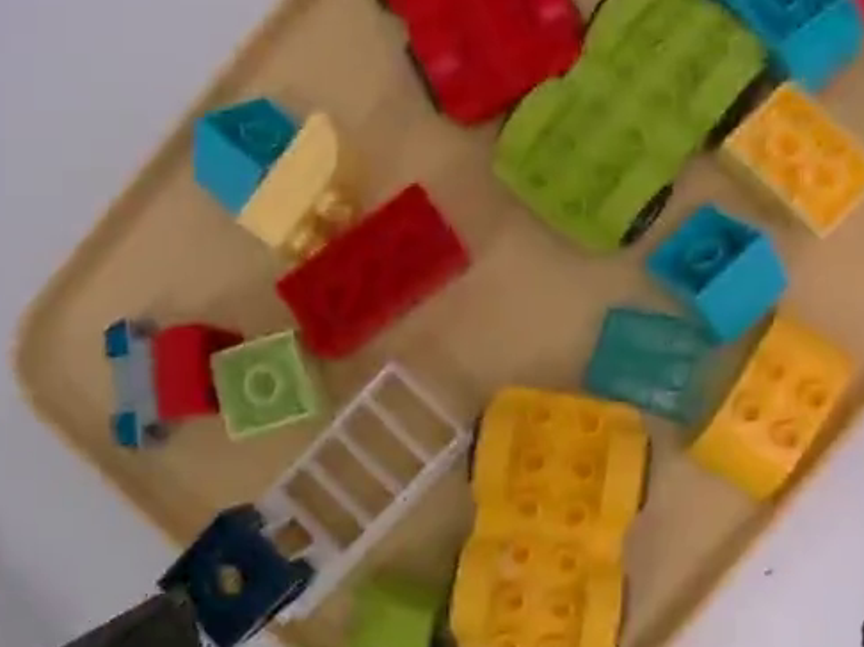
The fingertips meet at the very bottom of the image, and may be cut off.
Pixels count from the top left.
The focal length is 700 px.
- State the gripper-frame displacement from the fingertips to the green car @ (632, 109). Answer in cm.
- Right 3.5 centimetres, up 4.8 centimetres, forward 19.2 centimetres.
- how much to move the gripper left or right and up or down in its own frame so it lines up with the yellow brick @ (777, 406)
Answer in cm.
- Right 8.4 centimetres, down 4.3 centimetres.
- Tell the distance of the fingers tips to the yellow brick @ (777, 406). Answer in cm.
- About 16.8 centimetres.
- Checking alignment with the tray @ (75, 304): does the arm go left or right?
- Left.
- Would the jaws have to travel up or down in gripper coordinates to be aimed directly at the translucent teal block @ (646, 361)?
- Down.
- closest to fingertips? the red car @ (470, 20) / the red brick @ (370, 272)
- The red brick.
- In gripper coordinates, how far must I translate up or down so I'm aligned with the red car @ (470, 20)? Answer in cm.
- Up 7.7 centimetres.
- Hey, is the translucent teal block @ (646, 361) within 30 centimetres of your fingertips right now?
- Yes.
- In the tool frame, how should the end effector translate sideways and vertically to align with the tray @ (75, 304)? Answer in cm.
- Left 18.9 centimetres, down 2.7 centimetres.
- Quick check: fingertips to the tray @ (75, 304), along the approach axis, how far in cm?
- About 19.7 centimetres.
